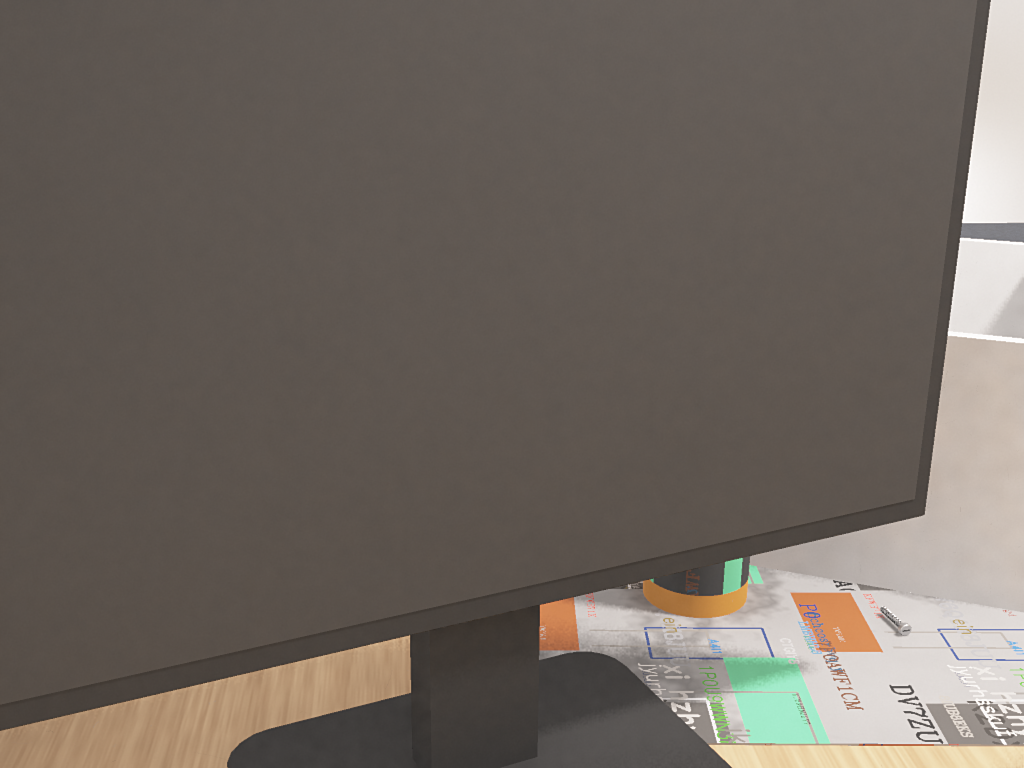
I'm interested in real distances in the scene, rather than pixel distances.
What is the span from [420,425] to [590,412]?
0.080m

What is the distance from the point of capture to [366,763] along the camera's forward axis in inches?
22.80

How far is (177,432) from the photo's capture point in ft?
1.471

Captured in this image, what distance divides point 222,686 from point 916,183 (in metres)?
0.444

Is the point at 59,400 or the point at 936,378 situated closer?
the point at 59,400

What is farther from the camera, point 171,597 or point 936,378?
point 936,378

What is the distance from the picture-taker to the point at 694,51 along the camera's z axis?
1.629ft

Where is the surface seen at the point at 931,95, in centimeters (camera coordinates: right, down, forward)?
(19.4, -13.3, 55.8)

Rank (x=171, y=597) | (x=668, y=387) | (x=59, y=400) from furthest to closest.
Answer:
1. (x=668, y=387)
2. (x=171, y=597)
3. (x=59, y=400)

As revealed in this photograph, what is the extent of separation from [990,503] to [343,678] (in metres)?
0.397

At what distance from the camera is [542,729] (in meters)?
0.606

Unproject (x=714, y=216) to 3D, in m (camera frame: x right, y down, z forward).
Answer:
(0.088, -0.073, 0.525)

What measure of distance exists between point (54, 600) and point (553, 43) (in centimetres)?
28.2

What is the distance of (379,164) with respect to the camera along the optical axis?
1.482 ft

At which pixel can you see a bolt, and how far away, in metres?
[901,626], 0.713 metres

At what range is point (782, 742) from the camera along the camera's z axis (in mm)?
614

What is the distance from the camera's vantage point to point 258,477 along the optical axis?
46.8cm

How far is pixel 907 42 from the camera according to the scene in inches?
21.37
